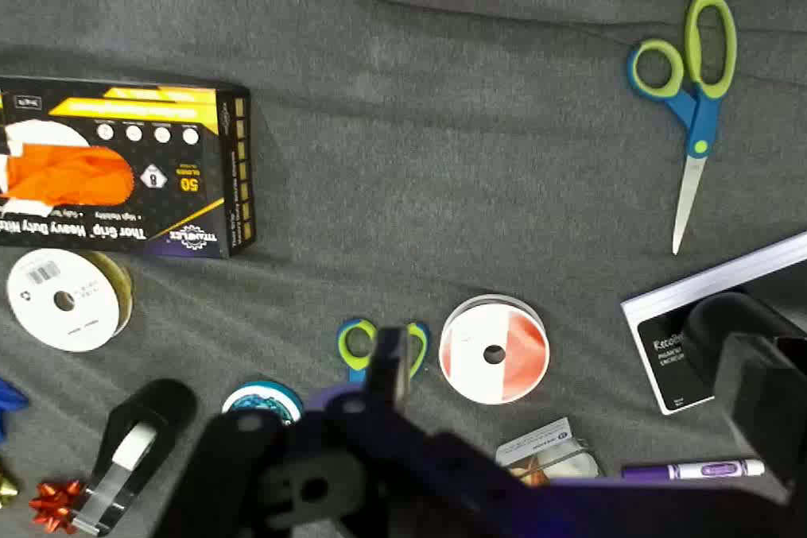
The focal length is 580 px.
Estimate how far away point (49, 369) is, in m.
0.570
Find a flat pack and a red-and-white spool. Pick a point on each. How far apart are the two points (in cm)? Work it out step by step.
Flat pack: at (803, 282), depth ≈ 50.3 cm
Red-and-white spool: at (473, 349), depth ≈ 53.5 cm
Difference across the image ≈ 29.0 cm
Depth difference = 53.5 - 50.3 = 3.2 cm
Distance = √(difference across the image² + depth difference²) = √(29.0² + 3.2²) = 29.2 cm
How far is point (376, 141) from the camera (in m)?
0.488
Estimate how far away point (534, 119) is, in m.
0.478
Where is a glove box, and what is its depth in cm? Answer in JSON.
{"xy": [112, 166], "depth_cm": 44.1}
